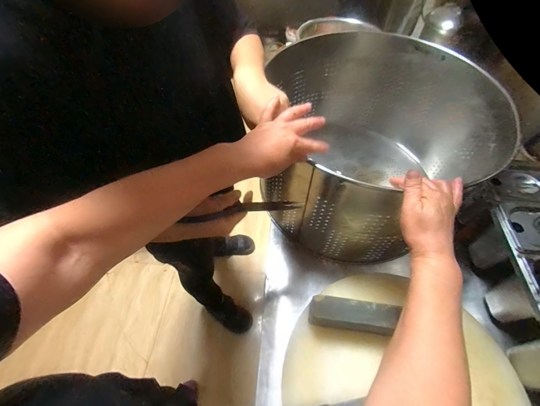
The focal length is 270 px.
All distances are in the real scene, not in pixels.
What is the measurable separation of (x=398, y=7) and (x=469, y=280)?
2.120m

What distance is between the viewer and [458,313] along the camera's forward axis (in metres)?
0.280

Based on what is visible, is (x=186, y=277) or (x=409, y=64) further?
(x=186, y=277)

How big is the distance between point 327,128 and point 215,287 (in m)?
0.975

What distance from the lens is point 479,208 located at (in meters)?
0.601

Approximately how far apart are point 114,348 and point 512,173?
5.577ft

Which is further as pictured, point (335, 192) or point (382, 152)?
point (382, 152)

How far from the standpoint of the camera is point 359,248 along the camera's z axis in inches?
22.29

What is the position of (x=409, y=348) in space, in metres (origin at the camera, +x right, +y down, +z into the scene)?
(0.137, 0.142, 0.261)

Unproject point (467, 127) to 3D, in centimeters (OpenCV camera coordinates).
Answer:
(45.2, -17.2, 61.0)

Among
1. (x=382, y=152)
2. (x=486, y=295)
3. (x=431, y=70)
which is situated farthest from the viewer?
(x=382, y=152)

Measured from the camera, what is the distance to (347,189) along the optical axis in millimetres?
539

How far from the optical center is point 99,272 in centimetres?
25.5

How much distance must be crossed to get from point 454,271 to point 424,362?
113 mm

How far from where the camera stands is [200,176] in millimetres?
292

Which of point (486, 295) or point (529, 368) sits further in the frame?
point (486, 295)

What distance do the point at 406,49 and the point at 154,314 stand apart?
153.1 cm

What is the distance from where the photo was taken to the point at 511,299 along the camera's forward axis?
52.0 centimetres

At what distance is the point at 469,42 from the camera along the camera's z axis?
3.024 feet

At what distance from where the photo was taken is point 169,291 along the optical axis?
141.9 centimetres

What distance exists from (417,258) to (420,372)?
0.400 ft

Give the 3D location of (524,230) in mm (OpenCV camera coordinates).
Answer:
(486, 52, 510)

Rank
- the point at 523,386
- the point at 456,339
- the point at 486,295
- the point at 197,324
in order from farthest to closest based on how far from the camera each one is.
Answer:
1. the point at 197,324
2. the point at 486,295
3. the point at 523,386
4. the point at 456,339
